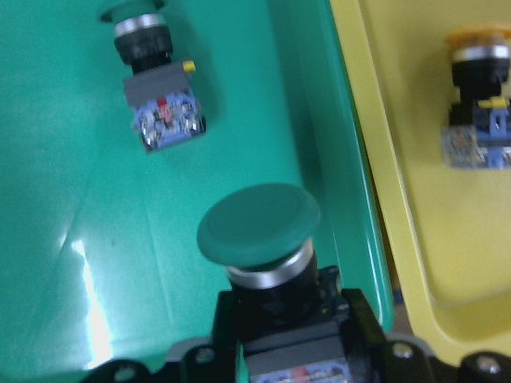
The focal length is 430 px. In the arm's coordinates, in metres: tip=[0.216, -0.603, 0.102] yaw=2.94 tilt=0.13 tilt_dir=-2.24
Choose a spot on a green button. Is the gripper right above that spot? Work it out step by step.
Green button: at (257, 225)
Where the gripper would land: (268, 258)
Error right in the image ≈ -0.013 m
Error up in the image ≈ 0.037 m
Image right, in the arm's axes = (cos(yaw), sin(yaw)) = (cos(2.94), sin(2.94)) = (-0.980, 0.200)
Image up, in the arm's axes = (-sin(yaw), cos(yaw)) = (-0.200, -0.980)
Move = error right · image right + error up · image up = -0.013 · (-0.980, 0.200) + 0.037 · (-0.200, -0.980) = (0.005, -0.039) m
Target = tip + move = (0.216, -0.603) + (0.005, -0.039) = (0.221, -0.642) m
Length of the move = √(0.005² + (-0.039)²) = 0.039 m
Lined up (within 0.02 m)? 0.039 ≥ 0.02, so no
